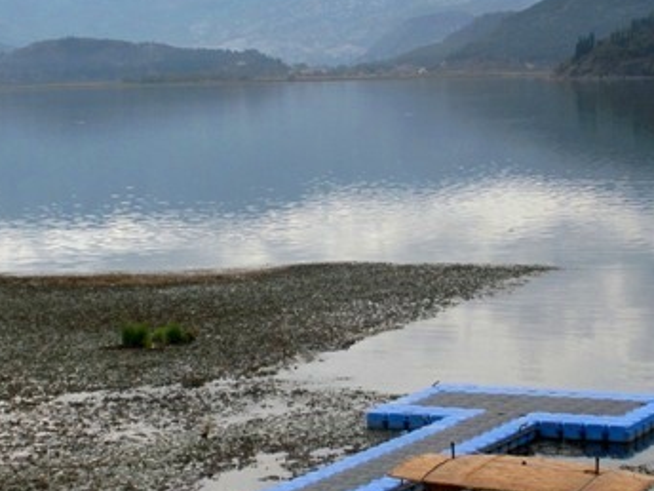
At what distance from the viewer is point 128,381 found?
45.0 meters

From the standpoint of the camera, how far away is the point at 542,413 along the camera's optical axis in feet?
130

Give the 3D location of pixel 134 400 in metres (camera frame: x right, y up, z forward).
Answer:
(-5.62, -4.51, 42.58)

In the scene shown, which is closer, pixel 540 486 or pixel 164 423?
pixel 540 486

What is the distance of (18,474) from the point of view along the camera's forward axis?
3497cm

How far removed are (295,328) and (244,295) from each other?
800 cm

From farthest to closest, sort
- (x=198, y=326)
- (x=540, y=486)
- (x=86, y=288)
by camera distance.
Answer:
(x=86, y=288) > (x=198, y=326) > (x=540, y=486)

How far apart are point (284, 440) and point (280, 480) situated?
11.6 ft

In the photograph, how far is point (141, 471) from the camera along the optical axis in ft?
116

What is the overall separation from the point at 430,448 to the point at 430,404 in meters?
4.91

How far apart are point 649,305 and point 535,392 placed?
17.0 meters

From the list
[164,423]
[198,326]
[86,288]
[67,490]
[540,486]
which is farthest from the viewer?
[86,288]

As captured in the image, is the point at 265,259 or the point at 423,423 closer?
the point at 423,423

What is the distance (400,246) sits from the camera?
256 ft

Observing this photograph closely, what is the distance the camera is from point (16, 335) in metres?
53.0

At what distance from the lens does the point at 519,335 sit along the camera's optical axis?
5233cm

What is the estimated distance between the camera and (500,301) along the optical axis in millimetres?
59258

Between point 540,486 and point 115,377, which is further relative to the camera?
point 115,377

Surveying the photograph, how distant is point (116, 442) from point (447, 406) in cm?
944

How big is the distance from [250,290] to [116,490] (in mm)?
29291

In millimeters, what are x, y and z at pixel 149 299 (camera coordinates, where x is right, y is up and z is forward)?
(-7400, -2261, 60826)

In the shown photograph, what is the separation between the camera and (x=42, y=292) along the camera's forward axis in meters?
64.4

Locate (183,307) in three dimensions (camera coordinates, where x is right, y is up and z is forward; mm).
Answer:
(-5745, -2478, 58492)
